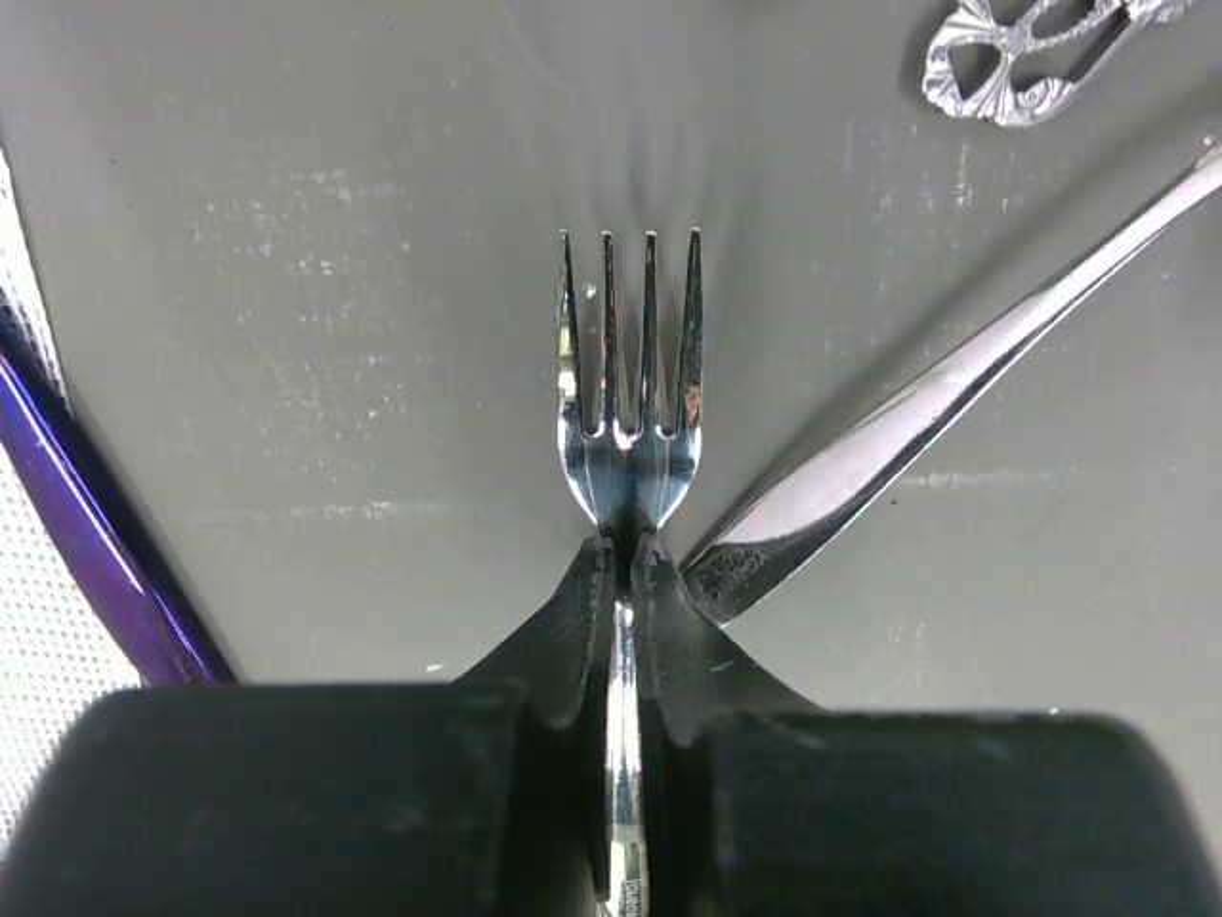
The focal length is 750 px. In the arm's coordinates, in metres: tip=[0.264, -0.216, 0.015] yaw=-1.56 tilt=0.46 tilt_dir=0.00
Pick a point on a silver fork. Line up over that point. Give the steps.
Silver fork: pixel (631, 476)
Spot straight below the gripper: (625, 547)
Gap right in the picture: about 0.001 m
Gap up in the picture: about 0.021 m
Picture right, in the arm's axes = (cos(yaw), sin(yaw)) = (cos(-1.56), sin(-1.56)) = (0.011, -1.000)
Picture up, in the arm's axes = (-sin(yaw), cos(yaw)) = (1.000, 0.011)
Move = gap right * picture right + gap up * picture up = 0.001 * (0.011, -1.000) + 0.021 * (1.000, 0.011) = (0.021, -0.001) m
New position = tip + move = (0.264, -0.216) + (0.021, -0.001) = (0.285, -0.217) m
Distance to move = sqrt(0.021^2 + (-0.001)^2) = 0.021 m
Already lined up (within 0.02 m)? 0.021 >= 0.02, so no
